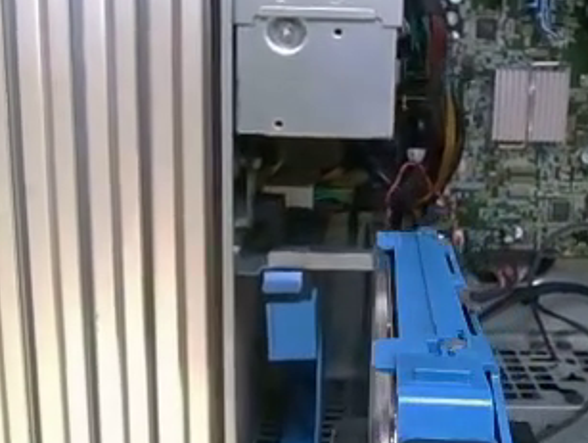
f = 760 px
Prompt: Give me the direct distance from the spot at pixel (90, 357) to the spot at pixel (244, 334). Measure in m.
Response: Around 0.206 meters

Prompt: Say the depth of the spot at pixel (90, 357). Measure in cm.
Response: Around 51.2 centimeters

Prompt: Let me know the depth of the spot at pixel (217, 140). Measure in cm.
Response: Around 30.6 centimeters

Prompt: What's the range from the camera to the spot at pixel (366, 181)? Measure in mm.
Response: Around 400 millimeters

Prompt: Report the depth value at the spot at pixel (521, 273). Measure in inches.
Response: Around 17.8 inches

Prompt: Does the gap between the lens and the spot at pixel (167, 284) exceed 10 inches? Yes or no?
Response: Yes

